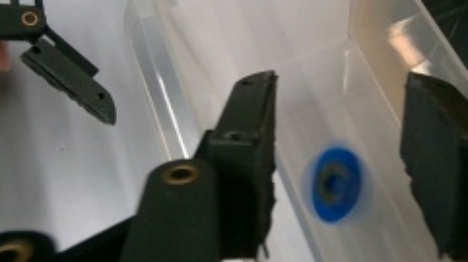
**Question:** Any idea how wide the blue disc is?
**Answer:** I'd estimate 1.9 centimetres.

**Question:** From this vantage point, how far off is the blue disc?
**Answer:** I'd estimate 16.1 centimetres.

